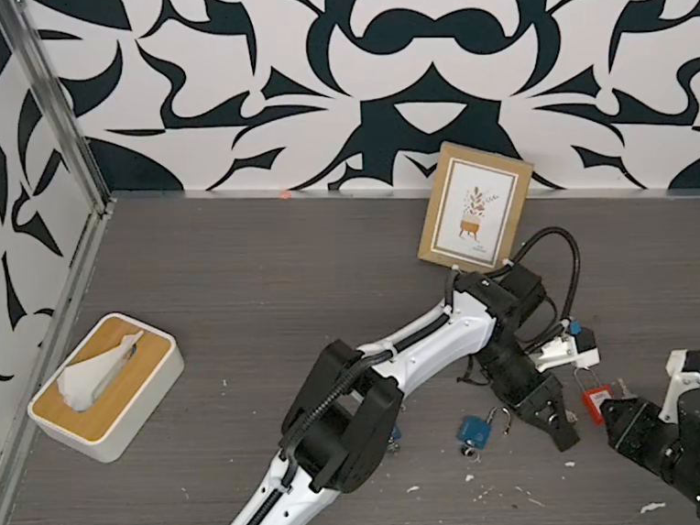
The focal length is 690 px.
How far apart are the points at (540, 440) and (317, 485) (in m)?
0.38
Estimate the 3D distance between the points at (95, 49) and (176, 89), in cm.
12.9
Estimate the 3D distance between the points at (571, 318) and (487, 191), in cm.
25.9
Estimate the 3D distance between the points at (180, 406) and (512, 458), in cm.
47.0
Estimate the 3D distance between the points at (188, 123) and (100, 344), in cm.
40.9
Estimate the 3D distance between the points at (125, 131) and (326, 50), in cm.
37.6
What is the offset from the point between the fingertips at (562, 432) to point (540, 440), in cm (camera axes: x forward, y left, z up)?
0.0, 3.0, -1.0
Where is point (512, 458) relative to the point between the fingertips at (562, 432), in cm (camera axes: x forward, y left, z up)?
0.1, 6.6, -3.5
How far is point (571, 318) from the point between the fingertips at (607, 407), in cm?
12.5
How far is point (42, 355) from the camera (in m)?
1.09
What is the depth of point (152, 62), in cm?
107.6
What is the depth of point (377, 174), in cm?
125.7
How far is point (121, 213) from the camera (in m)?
1.24
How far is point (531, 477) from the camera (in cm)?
91.2
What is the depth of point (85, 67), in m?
1.08
